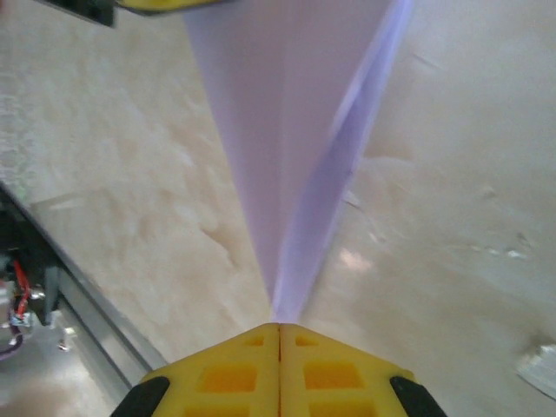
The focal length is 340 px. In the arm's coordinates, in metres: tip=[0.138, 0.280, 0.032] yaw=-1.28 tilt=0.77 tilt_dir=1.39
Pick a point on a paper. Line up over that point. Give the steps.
Paper: at (296, 69)
Where the gripper would land: (329, 312)
Gap right in the picture ≈ -0.012 m
Gap up in the picture ≈ 0.078 m
Picture right, in the arm's axes = (cos(yaw), sin(yaw)) = (cos(-1.28), sin(-1.28)) = (0.287, -0.958)
Picture up, in the arm's axes = (-sin(yaw), cos(yaw)) = (0.958, 0.287)
Move = gap right × picture right + gap up × picture up = -0.012 × (0.287, -0.958) + 0.078 × (0.958, 0.287) = (0.071, 0.034) m
Goal = tip + move = (0.138, 0.280) + (0.071, 0.034) = (0.209, 0.314) m
Length of the move = √(0.071² + 0.034²) = 0.079 m
Lined up before moving (within 0.02 m)? 0.079 ≥ 0.02, so no
